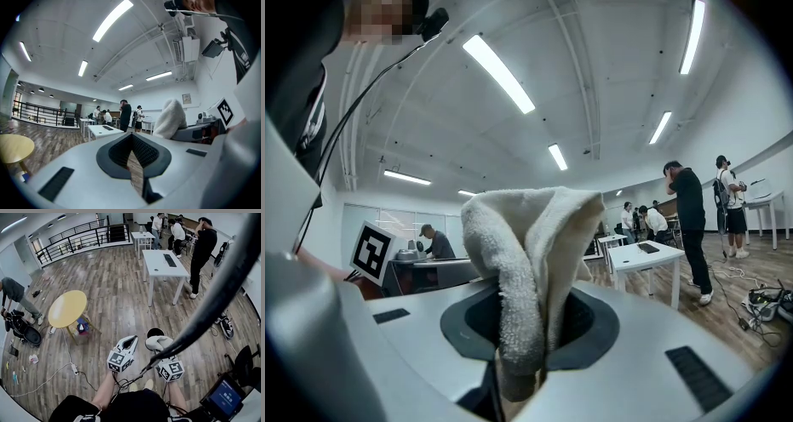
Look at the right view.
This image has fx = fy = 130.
(1) Straight-line distance, pixel (558, 174) to pixel (432, 108)? Measure in cm. No need to be exact. Don't use digits.
Solution: Four hundred twenty-five centimetres.
(2) Can you tell if pixel (580, 149) is closer to the camera than pixel (479, 142)?
Solution: No.
(3) pixel (558, 174) further than 330 centimetres from cam
Solution: Yes.
(4) Pixel (421, 222) and pixel (479, 142): distance? Measure in cm. No need to be exact. Don't use digits.
Solution: Three hundred eight centimetres.
(5) So how far away from us is pixel (421, 222) in this picture? Measure in cm. No need to be exact. Don't use digits.
Solution: Three hundred forty-four centimetres.
